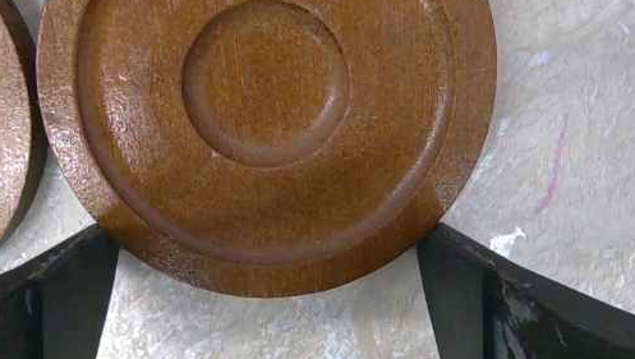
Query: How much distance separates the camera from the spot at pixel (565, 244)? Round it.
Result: From where the picture was taken, the spot at pixel (565, 244) is about 16cm away.
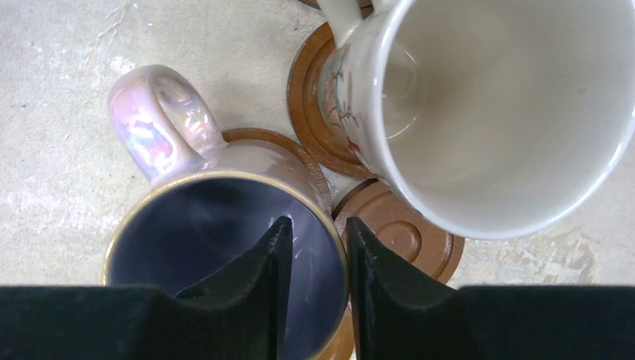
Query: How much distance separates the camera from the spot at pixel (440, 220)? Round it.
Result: From where the picture was taken, the spot at pixel (440, 220) is about 11cm away.
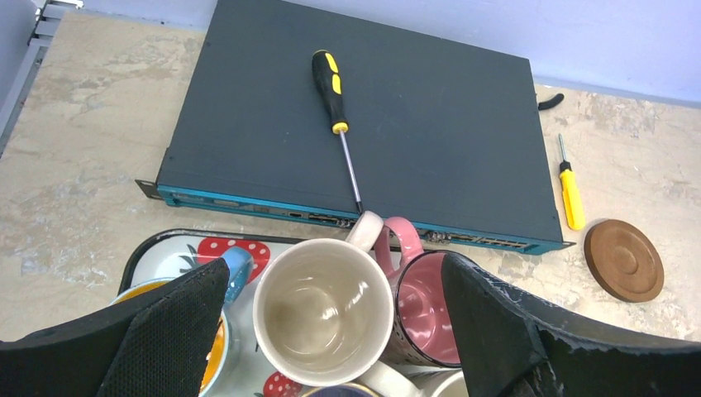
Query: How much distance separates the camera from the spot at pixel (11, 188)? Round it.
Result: From where the picture was taken, the spot at pixel (11, 188) is about 35cm away.
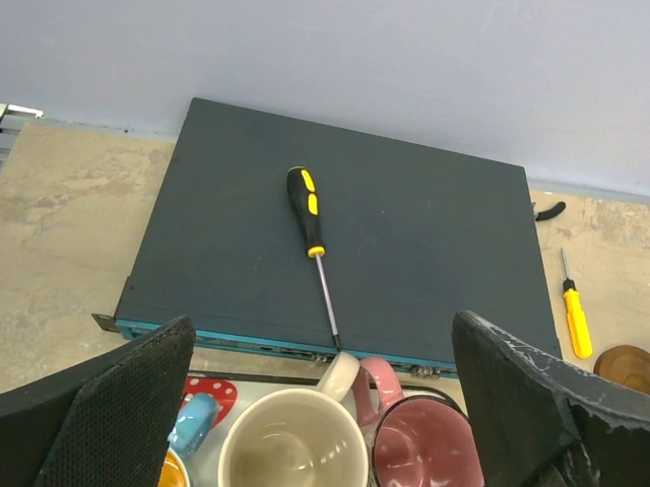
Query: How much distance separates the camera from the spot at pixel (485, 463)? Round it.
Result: From where the picture was taken, the spot at pixel (485, 463) is about 11cm away.
